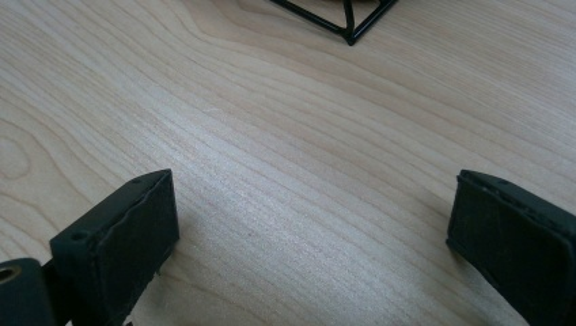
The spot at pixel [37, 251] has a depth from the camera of 0.096 m.
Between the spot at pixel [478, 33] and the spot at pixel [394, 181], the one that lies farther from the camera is the spot at pixel [478, 33].
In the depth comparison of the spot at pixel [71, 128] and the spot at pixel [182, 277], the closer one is the spot at pixel [182, 277].
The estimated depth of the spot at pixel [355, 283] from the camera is 0.091 m.
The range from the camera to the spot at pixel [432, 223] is 0.099 m.
